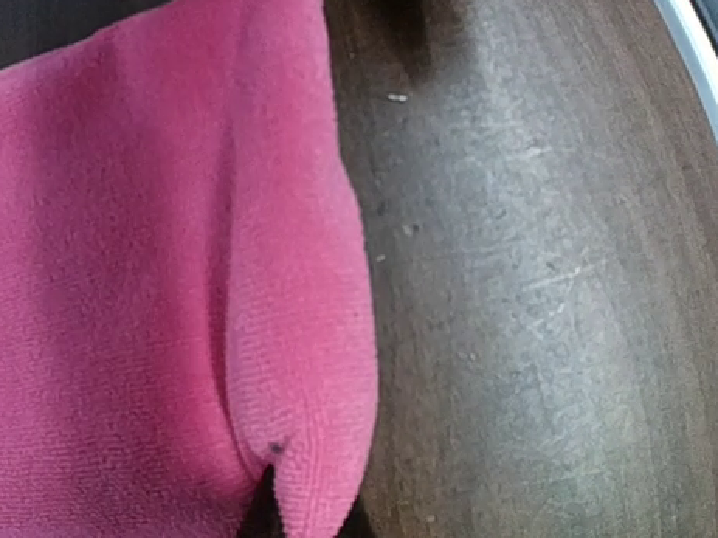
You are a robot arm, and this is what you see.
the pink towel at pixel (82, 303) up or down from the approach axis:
up
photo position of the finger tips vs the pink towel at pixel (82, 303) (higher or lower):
lower
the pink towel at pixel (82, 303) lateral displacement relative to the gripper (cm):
left 5
